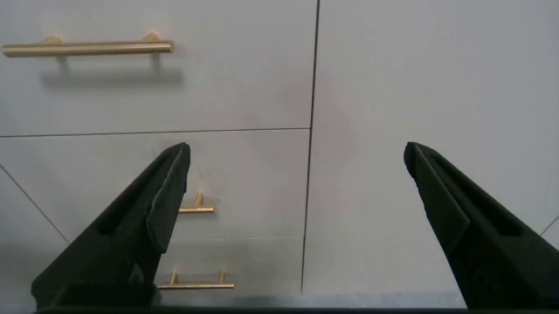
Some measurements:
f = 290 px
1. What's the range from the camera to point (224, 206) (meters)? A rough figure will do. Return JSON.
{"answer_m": 0.46}
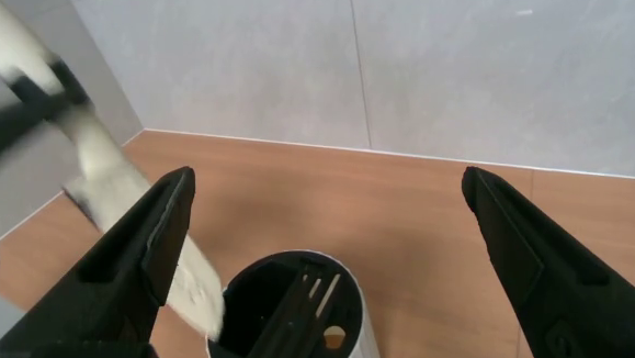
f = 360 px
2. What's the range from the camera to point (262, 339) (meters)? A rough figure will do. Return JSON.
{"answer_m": 0.31}
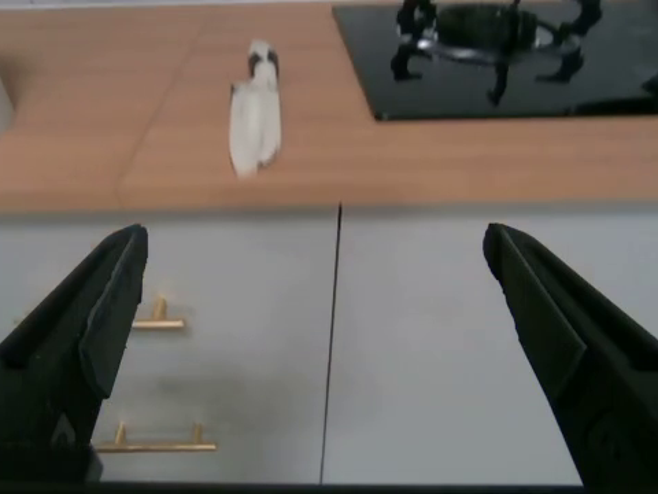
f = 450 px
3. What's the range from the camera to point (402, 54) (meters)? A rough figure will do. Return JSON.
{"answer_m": 0.49}
